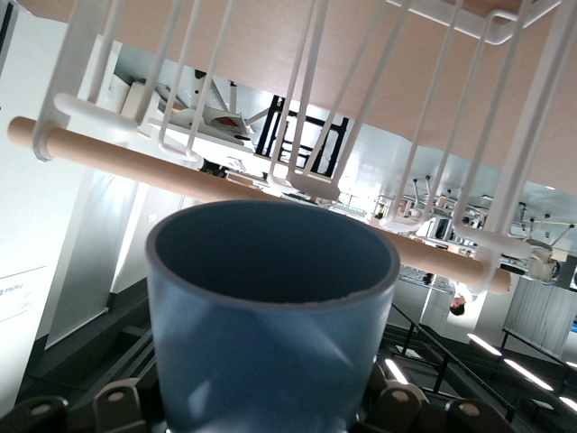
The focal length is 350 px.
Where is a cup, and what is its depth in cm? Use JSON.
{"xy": [271, 353], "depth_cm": 7.4}
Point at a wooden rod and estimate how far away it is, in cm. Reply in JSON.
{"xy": [181, 176], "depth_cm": 16.1}
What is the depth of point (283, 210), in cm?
12.7
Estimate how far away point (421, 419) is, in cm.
9.7
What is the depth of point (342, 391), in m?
0.087
